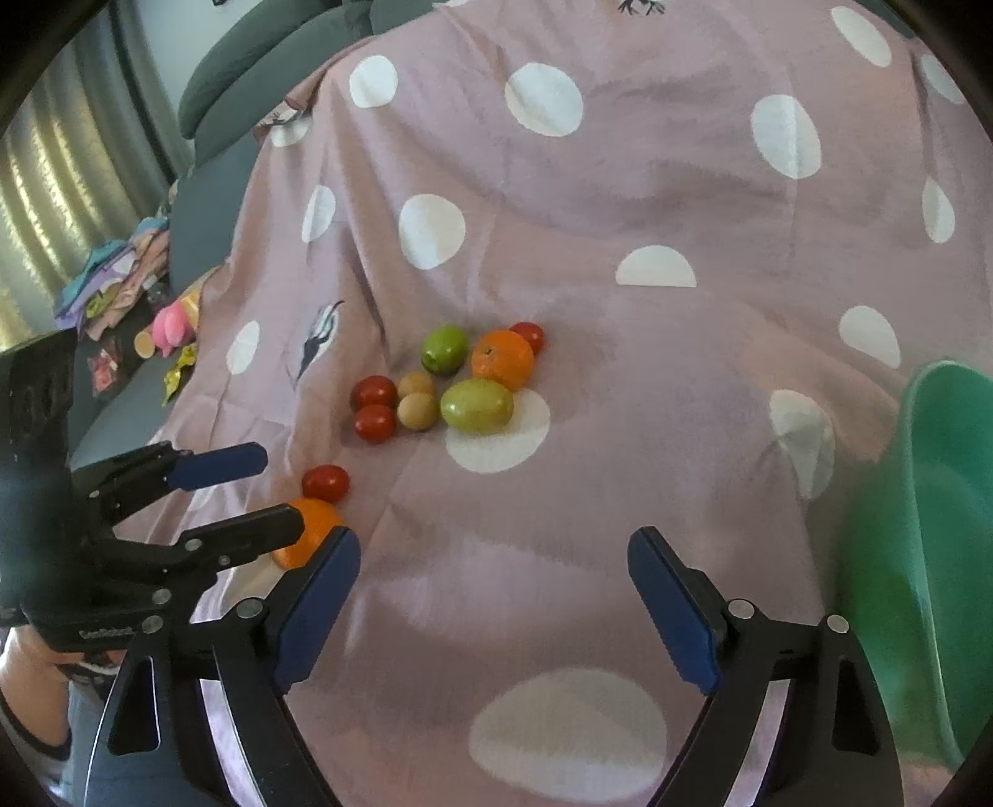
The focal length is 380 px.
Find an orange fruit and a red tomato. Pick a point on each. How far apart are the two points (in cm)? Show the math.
Orange fruit: at (501, 357), depth ≈ 24.0 cm
Red tomato: at (326, 483), depth ≈ 22.5 cm
Difference in the image plane ≈ 13.7 cm
Depth difference = 24.0 − 22.5 = 1.5 cm
Straight-line distance = √(difference in the image plane² + depth difference²) = √(13.7² + 1.5²) = 13.8 cm
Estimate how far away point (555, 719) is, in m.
0.106
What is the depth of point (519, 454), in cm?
22.4
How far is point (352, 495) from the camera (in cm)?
23.3
